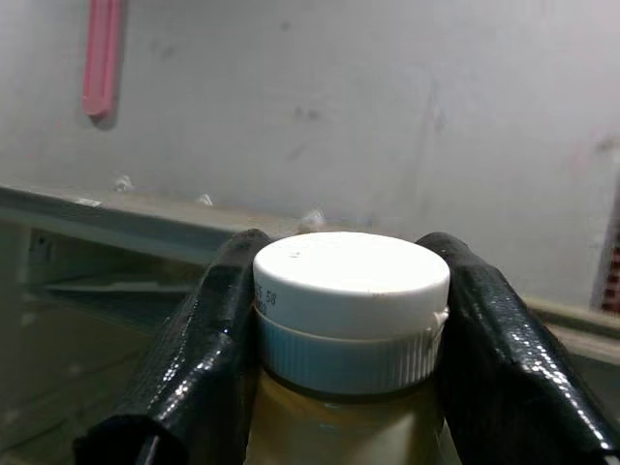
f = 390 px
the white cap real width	3cm
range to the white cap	6cm
